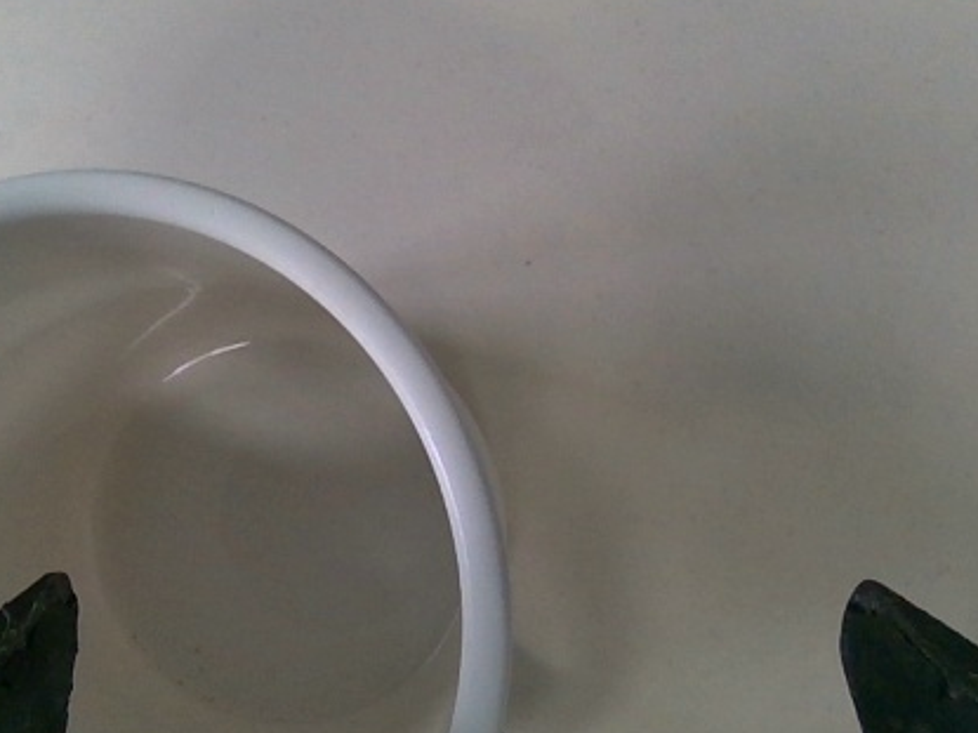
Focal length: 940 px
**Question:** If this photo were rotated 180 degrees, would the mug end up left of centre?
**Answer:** no

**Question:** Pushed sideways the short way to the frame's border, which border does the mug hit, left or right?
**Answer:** left

